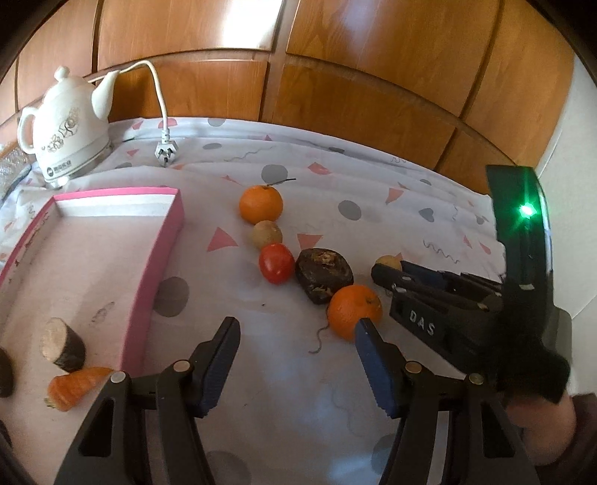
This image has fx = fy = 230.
The real-world width of the red tomato is close to 25 millimeters.
The red tomato lies at roughly 161 millimeters from the camera.
The estimated depth of the dark wrinkled fruit at (322,271) from the camera is 163 millimeters.
The picture puts the shallow pink cardboard tray at a depth of 134 millimeters.
